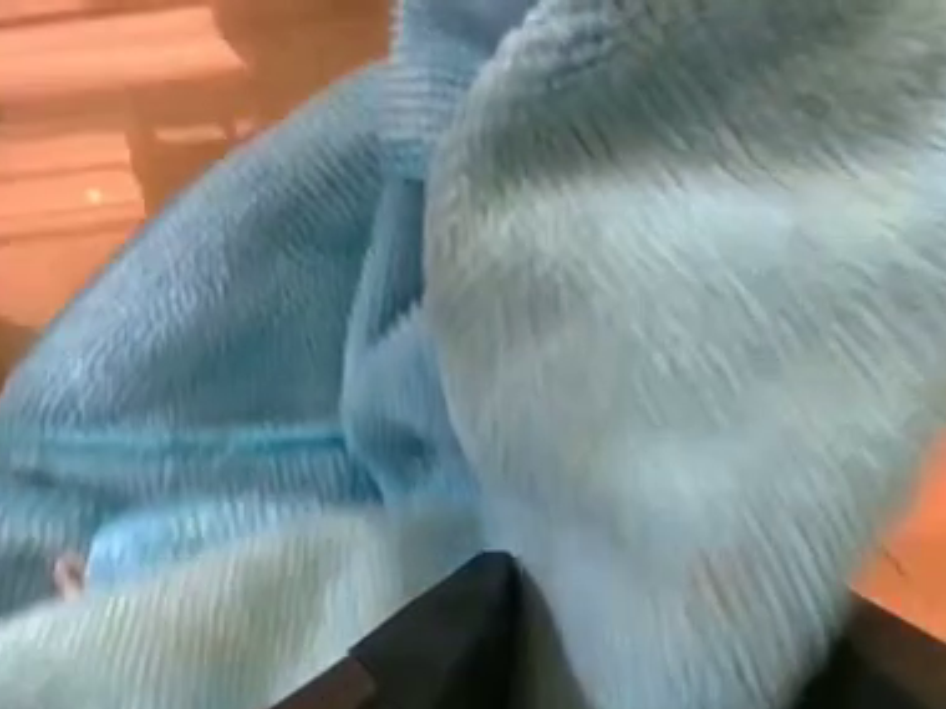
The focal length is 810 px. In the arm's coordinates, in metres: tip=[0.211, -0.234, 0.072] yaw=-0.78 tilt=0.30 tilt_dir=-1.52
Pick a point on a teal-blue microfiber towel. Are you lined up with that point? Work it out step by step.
Teal-blue microfiber towel: pixel (553, 314)
Going straight down, the gripper lands at: (643, 595)
Offset right in the image ≈ -0.011 m
Offset up in the image ≈ 0.041 m
Image right, in the arm's axes = (cos(yaw), sin(yaw)) = (cos(-0.78), sin(-0.78)) = (0.711, -0.703)
Image up, in the arm's axes = (-sin(yaw), cos(yaw)) = (0.703, 0.711)
Move = offset right · image right + offset up · image up = -0.011 · (0.711, -0.703) + 0.041 · (0.703, 0.711) = (0.021, 0.037) m
Target = tip + move = (0.211, -0.234) + (0.021, 0.037) = (0.232, -0.197) m
Length of the move = √(0.021² + 0.037²) = 0.043 m
Lined up (within 0.02 m)? 0.043 ≥ 0.02, so no
